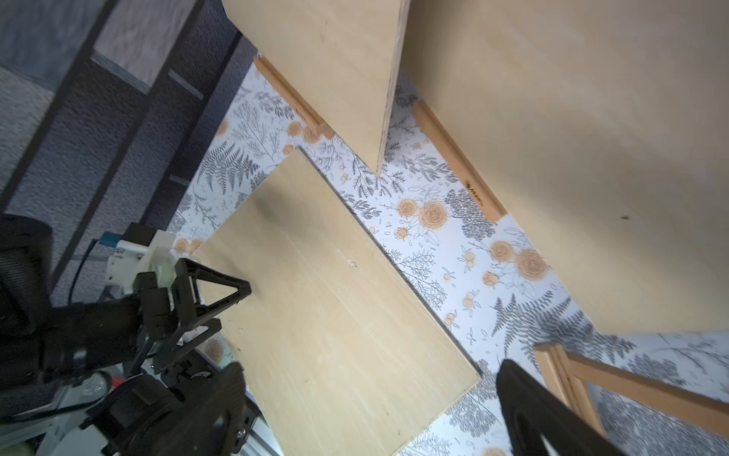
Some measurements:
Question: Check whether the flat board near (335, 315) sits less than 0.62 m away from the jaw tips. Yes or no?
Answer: Yes

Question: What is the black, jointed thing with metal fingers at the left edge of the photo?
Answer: A robot gripper

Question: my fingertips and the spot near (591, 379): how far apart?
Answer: 0.295 m

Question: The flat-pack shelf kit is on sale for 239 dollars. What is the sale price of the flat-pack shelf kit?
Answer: The flat-pack shelf kit costs 239 dollars.

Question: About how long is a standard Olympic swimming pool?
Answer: A standard Olympic swimming pool is 50 metres long.

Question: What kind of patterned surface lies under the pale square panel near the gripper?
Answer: A white surface with a floral and fern print

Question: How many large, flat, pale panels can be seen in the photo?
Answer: Three

